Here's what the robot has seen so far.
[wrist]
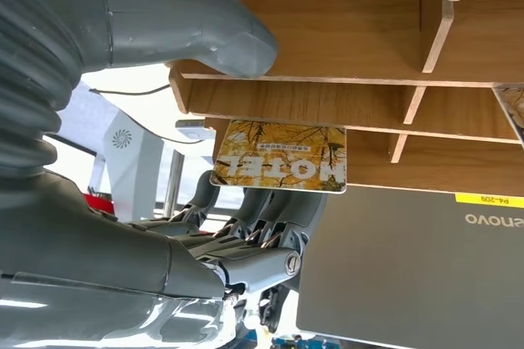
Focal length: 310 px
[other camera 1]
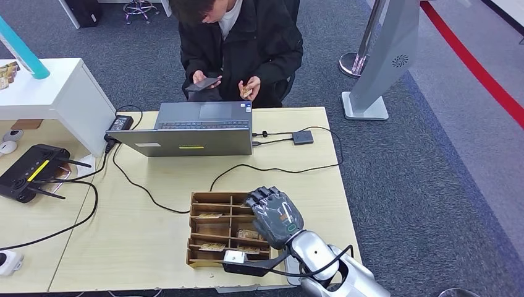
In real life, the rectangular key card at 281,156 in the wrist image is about 5.7 cm long.
